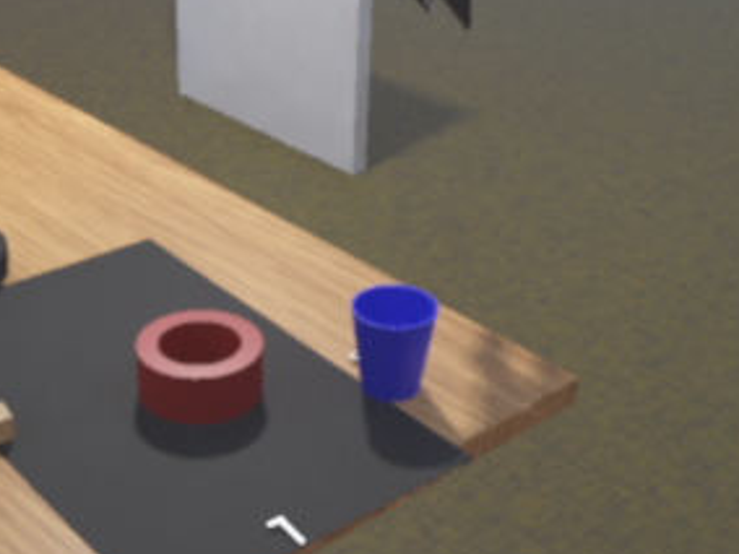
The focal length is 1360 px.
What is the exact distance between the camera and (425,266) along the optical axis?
2963 mm

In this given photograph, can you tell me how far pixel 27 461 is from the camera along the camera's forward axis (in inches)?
44.66

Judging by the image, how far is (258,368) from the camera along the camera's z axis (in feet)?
3.973

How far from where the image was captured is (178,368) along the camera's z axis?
1.179m

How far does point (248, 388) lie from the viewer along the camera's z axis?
1202 millimetres

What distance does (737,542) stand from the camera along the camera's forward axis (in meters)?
2.212

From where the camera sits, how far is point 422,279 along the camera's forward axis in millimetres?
2912

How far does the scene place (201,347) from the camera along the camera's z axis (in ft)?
4.144

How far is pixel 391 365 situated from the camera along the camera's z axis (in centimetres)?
120.8
